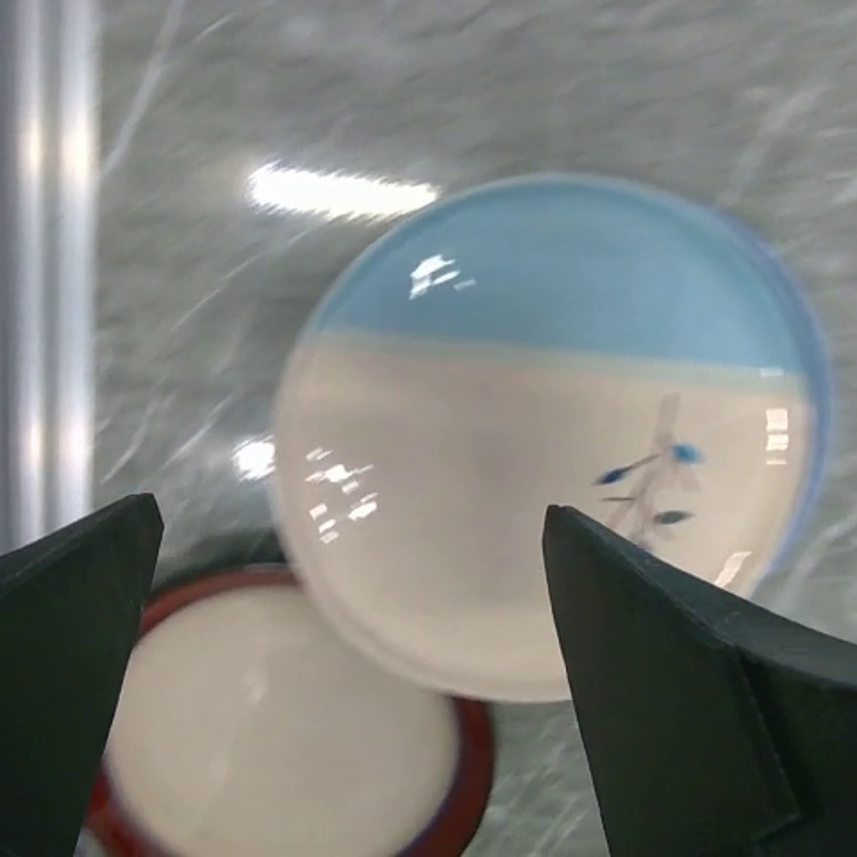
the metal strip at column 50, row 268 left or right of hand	left
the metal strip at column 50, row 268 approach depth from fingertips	16.1 cm
